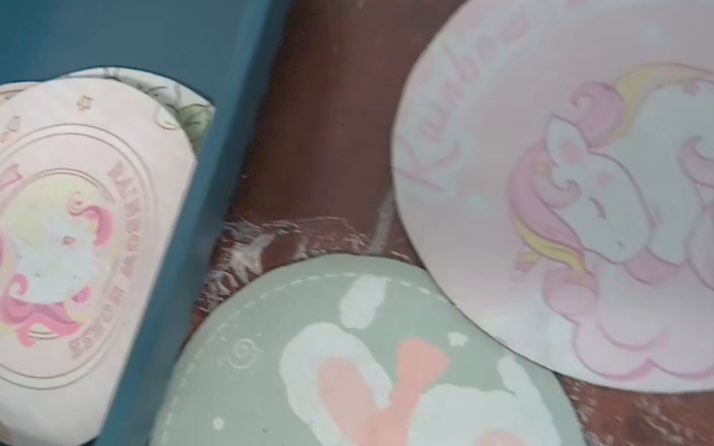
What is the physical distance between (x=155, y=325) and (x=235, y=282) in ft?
0.26

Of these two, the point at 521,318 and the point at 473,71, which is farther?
the point at 473,71

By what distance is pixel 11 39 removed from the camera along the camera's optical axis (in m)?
0.28

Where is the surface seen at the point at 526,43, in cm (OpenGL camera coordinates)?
(7.0, 7.3, -26.1)

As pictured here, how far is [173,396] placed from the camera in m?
0.23

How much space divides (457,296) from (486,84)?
90mm

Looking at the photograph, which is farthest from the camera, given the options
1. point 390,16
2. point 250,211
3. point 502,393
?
point 390,16

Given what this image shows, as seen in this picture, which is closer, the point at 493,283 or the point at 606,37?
the point at 493,283

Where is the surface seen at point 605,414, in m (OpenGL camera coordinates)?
(0.090, -0.069, -0.223)

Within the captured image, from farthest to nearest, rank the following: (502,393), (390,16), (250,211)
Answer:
1. (390,16)
2. (250,211)
3. (502,393)

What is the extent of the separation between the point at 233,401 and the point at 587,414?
0.460ft

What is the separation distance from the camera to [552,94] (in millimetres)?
255

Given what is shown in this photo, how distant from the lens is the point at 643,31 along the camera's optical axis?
26.0 centimetres

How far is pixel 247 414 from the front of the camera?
0.22 meters

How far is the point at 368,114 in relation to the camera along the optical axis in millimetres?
258

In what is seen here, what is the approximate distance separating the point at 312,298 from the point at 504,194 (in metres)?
0.09

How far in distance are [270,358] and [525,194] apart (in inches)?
4.97

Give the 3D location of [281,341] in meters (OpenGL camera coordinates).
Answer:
(-0.035, -0.050, -0.230)

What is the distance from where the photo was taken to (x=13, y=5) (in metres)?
0.28

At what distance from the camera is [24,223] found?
23.6 cm

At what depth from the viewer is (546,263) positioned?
0.772 ft

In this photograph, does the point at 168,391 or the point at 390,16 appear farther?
the point at 390,16

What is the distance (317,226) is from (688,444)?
0.513ft
